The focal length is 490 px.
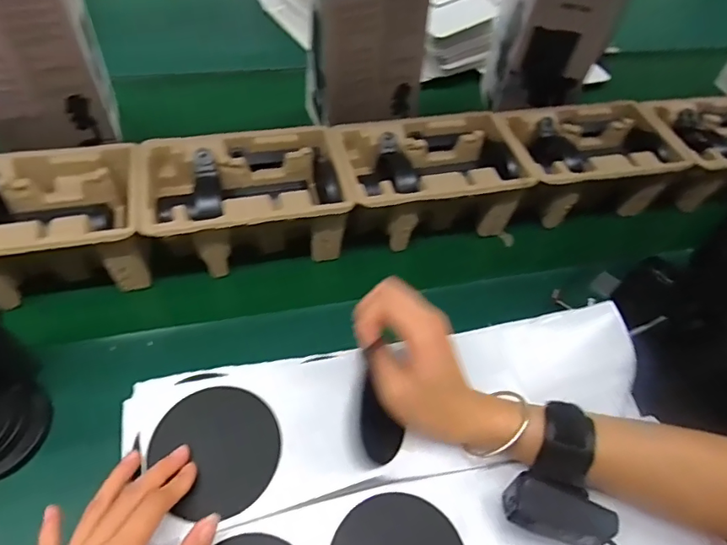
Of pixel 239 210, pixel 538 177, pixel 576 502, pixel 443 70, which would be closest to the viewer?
pixel 576 502

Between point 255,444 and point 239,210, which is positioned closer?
point 255,444

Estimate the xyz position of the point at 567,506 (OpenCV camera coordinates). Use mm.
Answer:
(137, 158, 333)

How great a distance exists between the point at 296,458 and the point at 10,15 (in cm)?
58.3

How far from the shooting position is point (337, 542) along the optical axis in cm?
33.9

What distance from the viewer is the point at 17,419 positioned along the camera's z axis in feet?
1.481

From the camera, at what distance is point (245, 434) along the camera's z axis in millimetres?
370

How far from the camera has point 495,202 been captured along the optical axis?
61.0 cm

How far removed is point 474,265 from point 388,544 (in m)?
0.496

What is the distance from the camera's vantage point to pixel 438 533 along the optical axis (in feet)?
1.140

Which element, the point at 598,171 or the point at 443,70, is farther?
the point at 443,70

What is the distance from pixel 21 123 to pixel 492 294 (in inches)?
25.39

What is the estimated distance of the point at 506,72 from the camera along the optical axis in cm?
74.4

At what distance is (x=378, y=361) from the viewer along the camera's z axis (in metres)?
0.350

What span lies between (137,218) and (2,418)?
0.707 ft

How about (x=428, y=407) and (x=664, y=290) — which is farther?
(x=664, y=290)

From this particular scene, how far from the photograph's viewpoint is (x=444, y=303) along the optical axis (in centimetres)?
67.3

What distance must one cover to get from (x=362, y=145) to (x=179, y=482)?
0.441 meters

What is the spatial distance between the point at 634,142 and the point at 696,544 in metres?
0.523

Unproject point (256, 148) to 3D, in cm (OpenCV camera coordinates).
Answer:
(-12.6, -14.6, 58.3)

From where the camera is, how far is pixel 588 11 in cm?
65.7

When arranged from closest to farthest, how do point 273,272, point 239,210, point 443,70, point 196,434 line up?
1. point 196,434
2. point 239,210
3. point 273,272
4. point 443,70

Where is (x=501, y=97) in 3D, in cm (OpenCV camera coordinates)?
(21.8, -27.6, 78.1)
